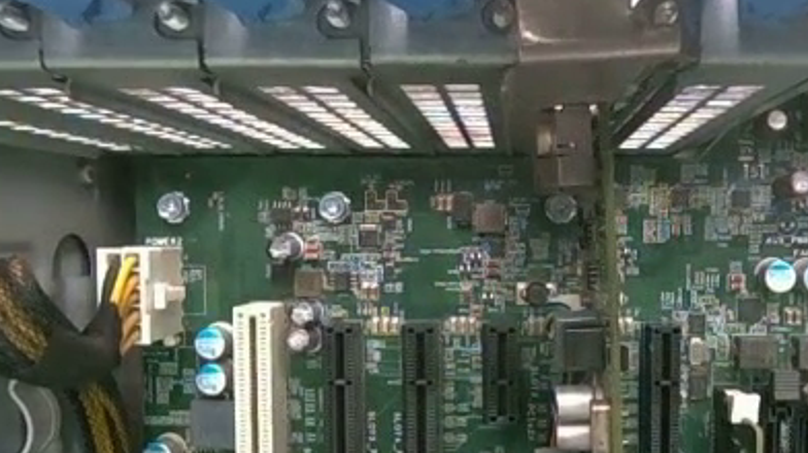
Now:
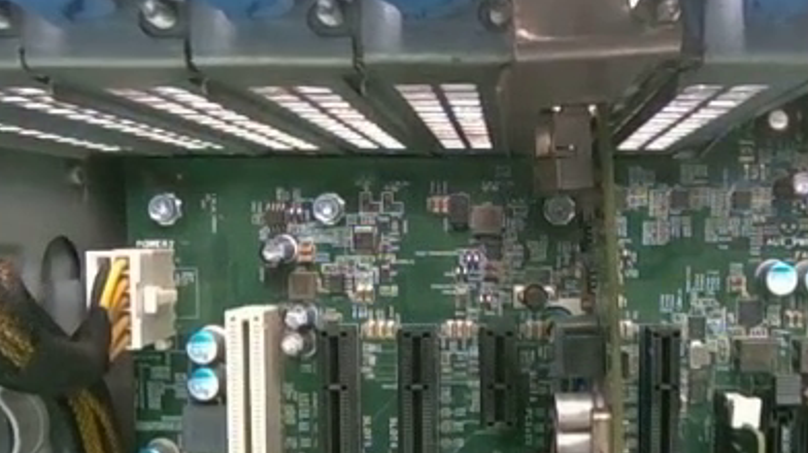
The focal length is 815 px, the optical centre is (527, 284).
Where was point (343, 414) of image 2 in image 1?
[348, 409]
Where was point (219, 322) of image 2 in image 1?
[227, 318]
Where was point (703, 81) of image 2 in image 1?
[701, 81]
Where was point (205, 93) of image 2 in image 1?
[216, 93]
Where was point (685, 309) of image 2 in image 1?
[685, 307]
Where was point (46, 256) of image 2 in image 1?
[57, 253]
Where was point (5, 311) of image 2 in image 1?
[19, 306]
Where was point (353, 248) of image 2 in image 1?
[358, 245]
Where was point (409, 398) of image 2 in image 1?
[413, 393]
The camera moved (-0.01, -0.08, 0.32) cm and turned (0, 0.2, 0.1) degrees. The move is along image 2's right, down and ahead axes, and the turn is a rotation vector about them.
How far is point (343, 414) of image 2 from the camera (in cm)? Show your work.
In image 1: (348, 409)
Lens distortion: small
Without the rotation = (348, 409) rotated by (0, -0.2, -0.1) degrees = (345, 409)
Parallax in y = 409 - 414 = -5 px, too small to triangulate
Depth ≈ 20.9 cm
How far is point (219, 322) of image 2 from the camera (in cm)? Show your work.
In image 1: (227, 318)
Lens distortion: small
Without the rotation = (227, 318) rotated by (0, -0.2, -0.1) degrees = (224, 319)
Parallax in x = 224 - 219 = 5 px, too small to triangulate
Depth ≈ 20.9 cm
